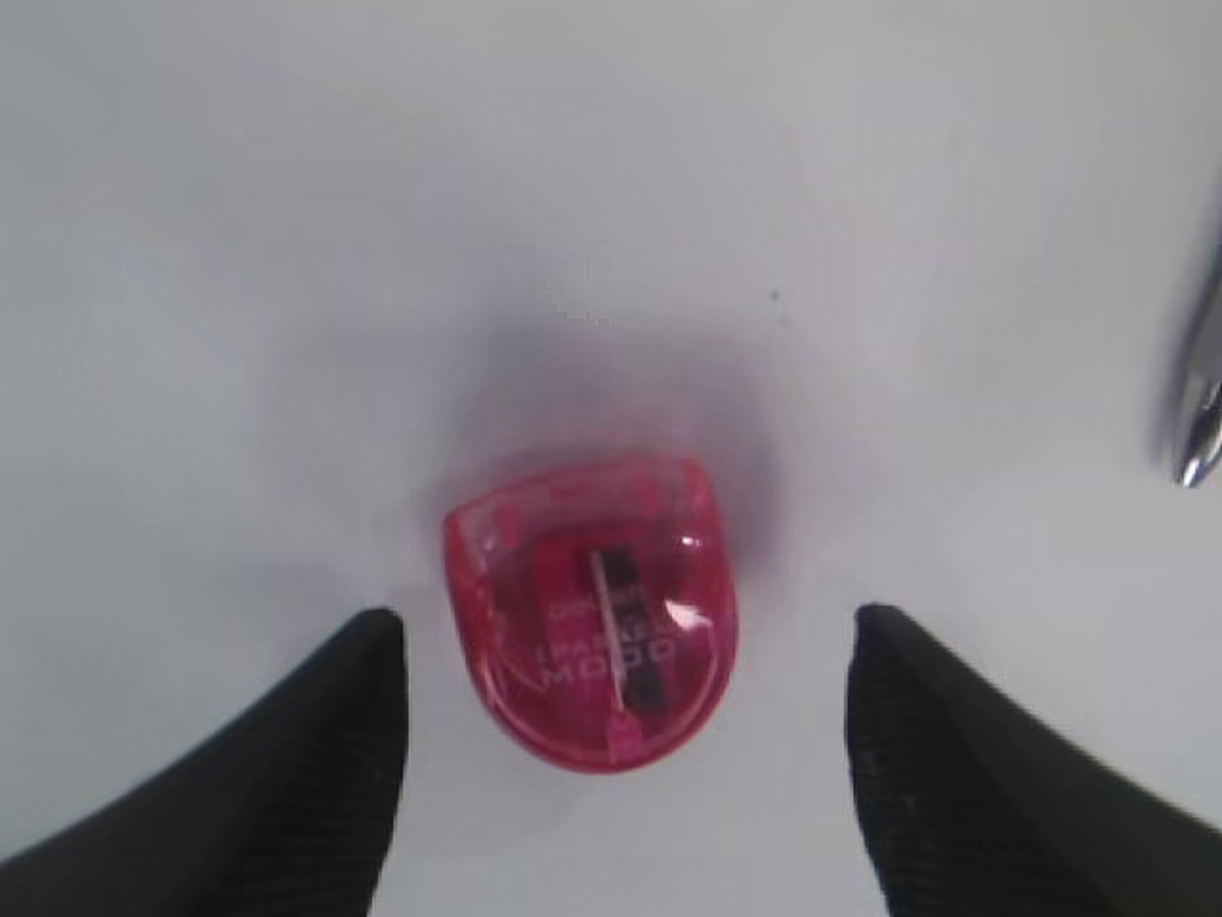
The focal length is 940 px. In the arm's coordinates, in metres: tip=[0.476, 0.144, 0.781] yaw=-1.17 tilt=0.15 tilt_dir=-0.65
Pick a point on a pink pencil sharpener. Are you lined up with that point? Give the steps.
Pink pencil sharpener: pixel (587, 631)
Spot straight below the gripper: (630, 671)
Gap right in the picture ~ -0.006 m
Gap up in the picture ~ 0.006 m
Picture right, in the arm's axes = (cos(yaw), sin(yaw)) = (cos(-1.17), sin(-1.17)) = (0.390, -0.921)
Picture up, in the arm's axes = (-sin(yaw), cos(yaw)) = (0.921, 0.390)
Move = gap right * picture right + gap up * picture up = -0.006 * (0.390, -0.921) + 0.006 * (0.921, 0.390) = (0.003, 0.008) m
New position = tip + move = (0.476, 0.144) + (0.003, 0.008) = (0.479, 0.152) m
Distance to move = sqrt(0.003**2 + 0.008**2) = 0.009 m
Lined up (within 0.02 m)? 0.009 < 0.02, so yes
